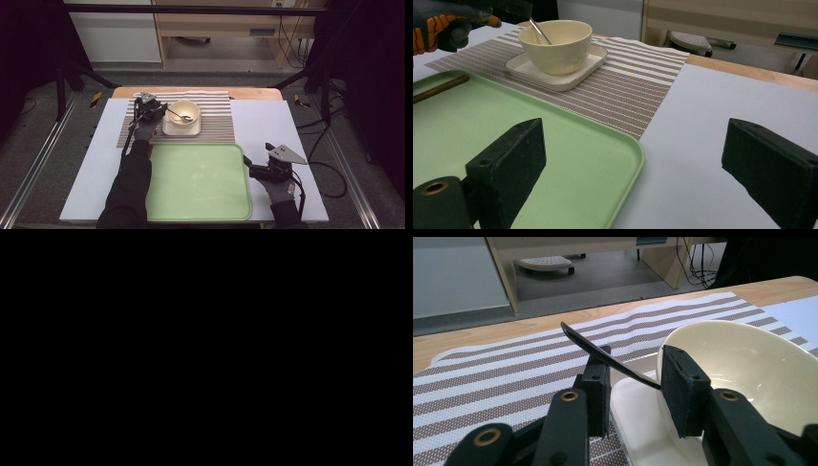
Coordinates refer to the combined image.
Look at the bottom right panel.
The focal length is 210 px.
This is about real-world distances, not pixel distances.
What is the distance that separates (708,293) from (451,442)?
1.306ft

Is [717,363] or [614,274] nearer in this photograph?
[717,363]

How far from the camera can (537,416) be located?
0.176 meters

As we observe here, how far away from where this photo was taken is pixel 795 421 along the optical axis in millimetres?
150

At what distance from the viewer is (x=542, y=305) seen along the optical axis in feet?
4.375

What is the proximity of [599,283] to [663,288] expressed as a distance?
48.9 cm

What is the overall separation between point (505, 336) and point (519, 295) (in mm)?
1292

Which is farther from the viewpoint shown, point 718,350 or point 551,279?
point 551,279

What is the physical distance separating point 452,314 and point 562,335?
4.150ft

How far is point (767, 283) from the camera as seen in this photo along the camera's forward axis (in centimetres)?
41.7

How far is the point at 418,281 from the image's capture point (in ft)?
3.174

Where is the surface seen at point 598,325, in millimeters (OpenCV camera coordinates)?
(-24, -33, 271)

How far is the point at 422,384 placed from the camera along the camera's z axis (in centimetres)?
19.3

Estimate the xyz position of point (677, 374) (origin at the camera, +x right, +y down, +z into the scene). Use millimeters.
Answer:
(25, 9, 82)

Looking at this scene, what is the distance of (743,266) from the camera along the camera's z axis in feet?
3.962

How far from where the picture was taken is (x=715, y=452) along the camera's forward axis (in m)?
0.064

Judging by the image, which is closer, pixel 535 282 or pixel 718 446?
pixel 718 446

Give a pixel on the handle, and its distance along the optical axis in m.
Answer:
(604,357), 0.084 m
